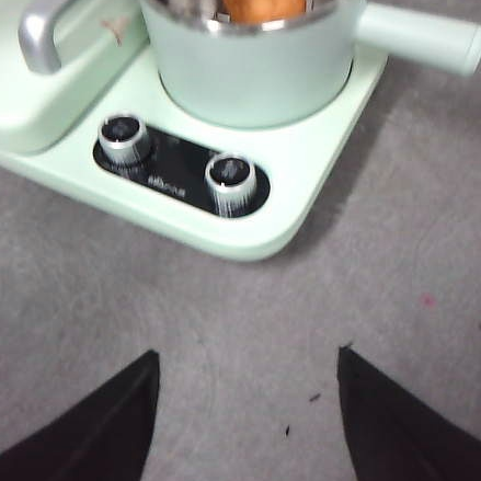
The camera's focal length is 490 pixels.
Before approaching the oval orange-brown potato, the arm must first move 0 cm right and 10 cm up.
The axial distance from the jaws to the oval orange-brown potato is 27 cm.
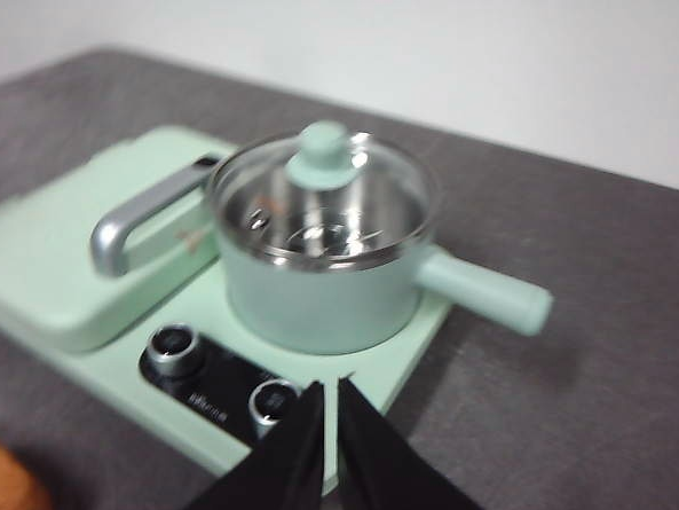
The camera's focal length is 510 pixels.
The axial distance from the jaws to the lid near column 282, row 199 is 29 cm.
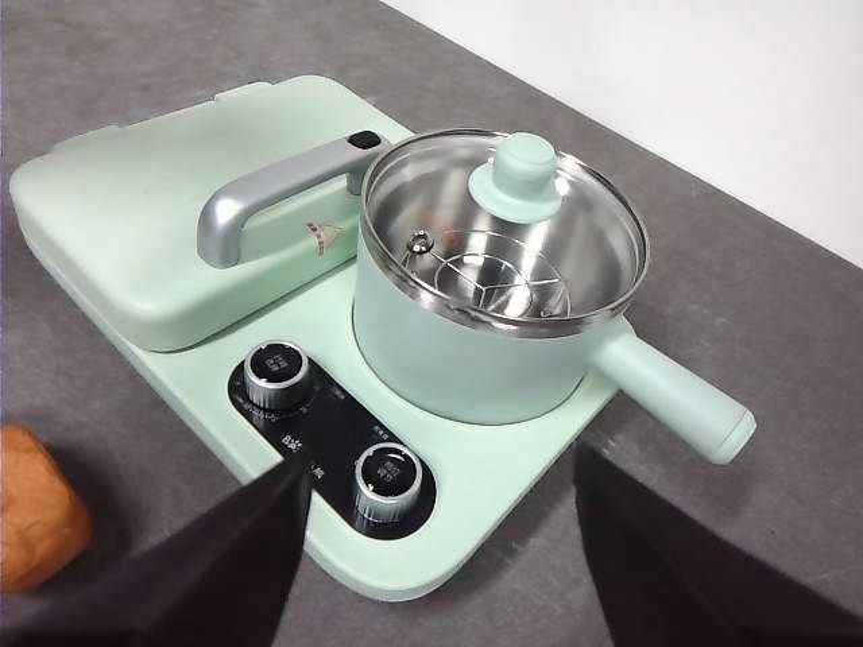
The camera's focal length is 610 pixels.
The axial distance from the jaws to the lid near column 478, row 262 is 27 cm.
